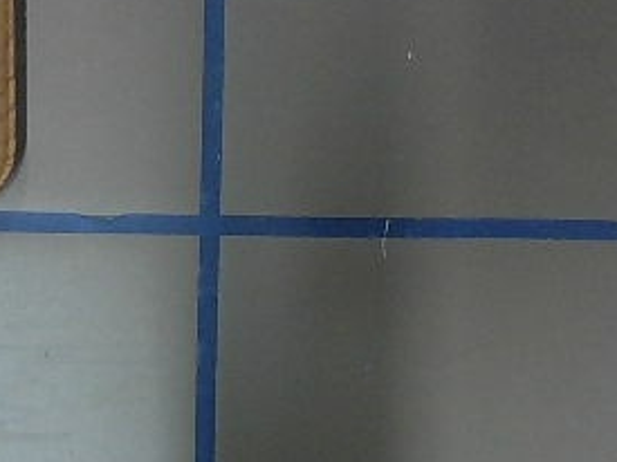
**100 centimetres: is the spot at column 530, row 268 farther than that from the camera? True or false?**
False

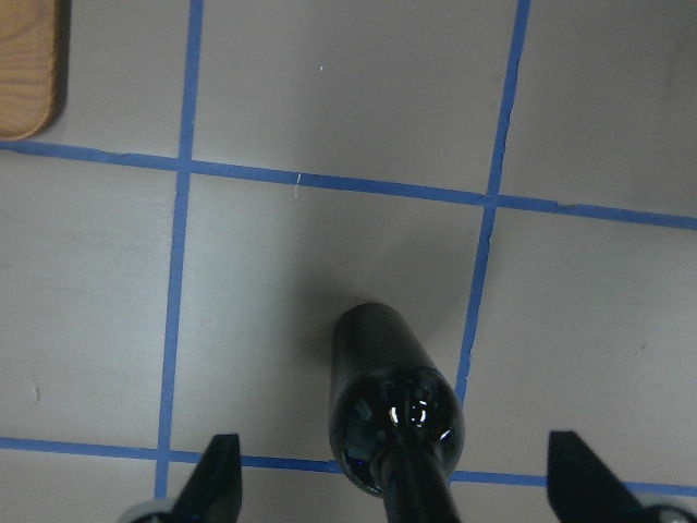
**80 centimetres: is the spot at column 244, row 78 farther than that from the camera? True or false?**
False

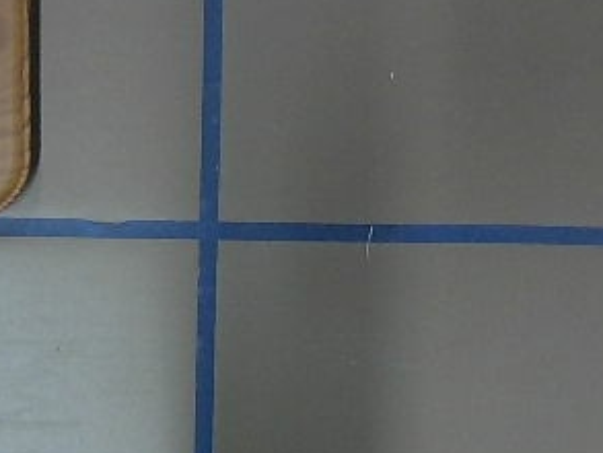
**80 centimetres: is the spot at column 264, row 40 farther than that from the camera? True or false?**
False

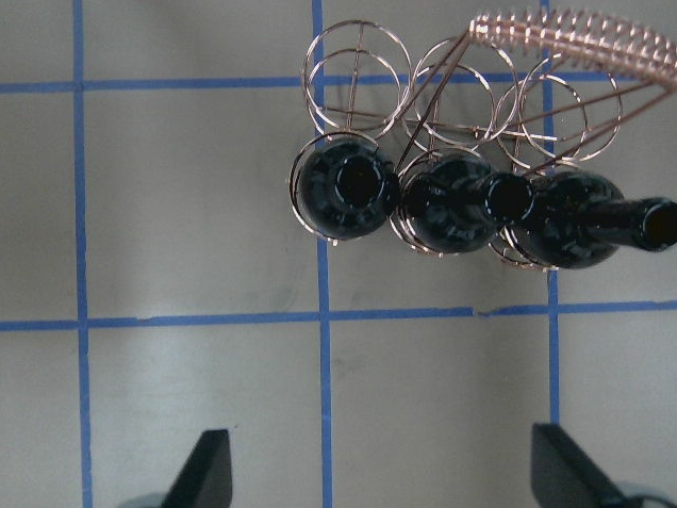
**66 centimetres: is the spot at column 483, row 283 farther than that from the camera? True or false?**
False

